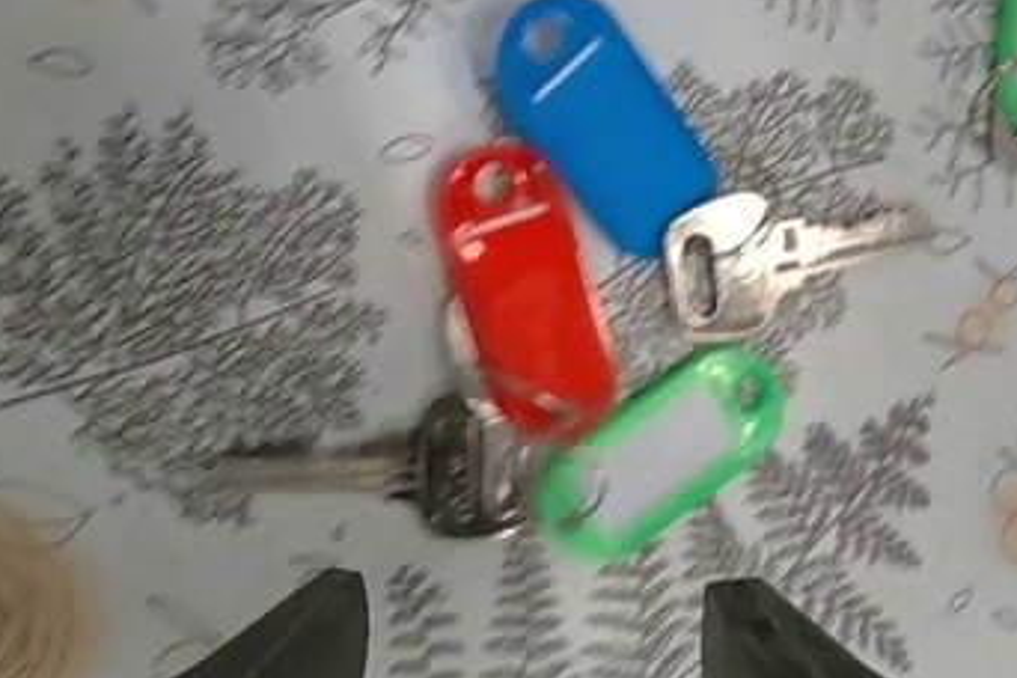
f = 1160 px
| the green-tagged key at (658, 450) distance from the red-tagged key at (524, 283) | 3.8 cm. |
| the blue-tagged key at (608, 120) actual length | 4.0 cm. |
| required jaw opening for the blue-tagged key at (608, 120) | 2.1 cm. |
